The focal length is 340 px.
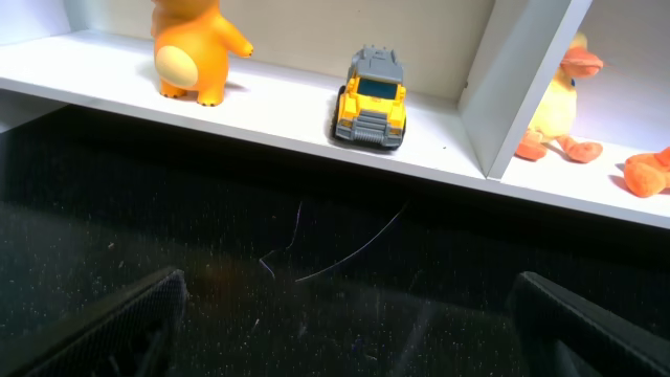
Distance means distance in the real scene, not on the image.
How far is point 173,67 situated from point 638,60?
454 millimetres

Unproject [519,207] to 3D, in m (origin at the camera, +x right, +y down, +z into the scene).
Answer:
(0.239, 0.023, 0.420)

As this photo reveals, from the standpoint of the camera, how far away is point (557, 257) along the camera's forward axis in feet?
1.165

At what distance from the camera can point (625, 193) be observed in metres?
0.297

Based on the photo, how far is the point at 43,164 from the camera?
0.359 metres

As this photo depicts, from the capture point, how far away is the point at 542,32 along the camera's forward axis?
0.789 ft

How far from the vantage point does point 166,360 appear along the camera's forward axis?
91mm

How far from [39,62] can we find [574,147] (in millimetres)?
557

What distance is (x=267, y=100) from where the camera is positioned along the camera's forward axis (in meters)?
0.357

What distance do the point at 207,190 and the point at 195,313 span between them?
15.4 centimetres

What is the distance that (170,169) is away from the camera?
387mm

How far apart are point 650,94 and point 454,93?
19.7cm

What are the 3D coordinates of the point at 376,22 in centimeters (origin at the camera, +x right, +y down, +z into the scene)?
(5.9, -20.1, 40.7)

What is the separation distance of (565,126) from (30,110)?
2.004 feet

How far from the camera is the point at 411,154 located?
303 mm

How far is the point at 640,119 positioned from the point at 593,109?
2.10 inches

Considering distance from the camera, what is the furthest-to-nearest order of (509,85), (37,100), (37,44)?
(37,100)
(37,44)
(509,85)

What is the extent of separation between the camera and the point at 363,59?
28.7 cm

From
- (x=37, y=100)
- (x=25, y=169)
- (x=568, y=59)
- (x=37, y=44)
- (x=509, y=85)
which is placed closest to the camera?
(x=509, y=85)

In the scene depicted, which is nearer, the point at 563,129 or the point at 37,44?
the point at 563,129

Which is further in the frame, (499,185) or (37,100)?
(37,100)

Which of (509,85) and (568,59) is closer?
(509,85)

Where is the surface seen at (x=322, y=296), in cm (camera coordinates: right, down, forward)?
(-0.4, 8.7, 27.4)
